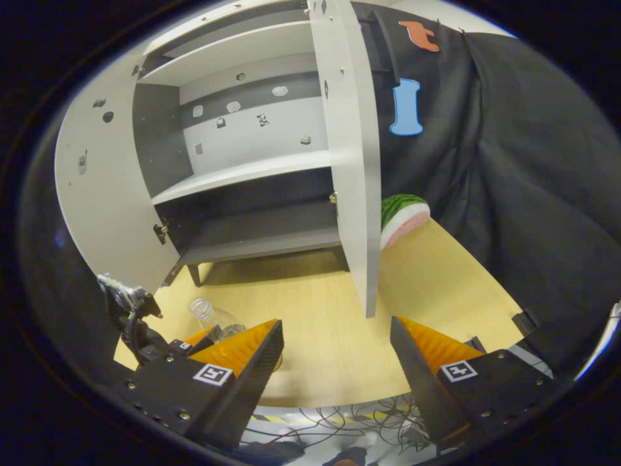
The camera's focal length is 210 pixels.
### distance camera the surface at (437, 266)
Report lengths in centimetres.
About 51.6 cm

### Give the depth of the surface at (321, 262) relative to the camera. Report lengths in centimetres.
About 65.1 cm

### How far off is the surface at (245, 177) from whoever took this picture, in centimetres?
About 41.3 cm

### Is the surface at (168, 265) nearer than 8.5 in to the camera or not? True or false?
False

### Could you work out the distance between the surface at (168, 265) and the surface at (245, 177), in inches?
About 14.7 in

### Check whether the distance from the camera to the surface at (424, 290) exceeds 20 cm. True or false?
True

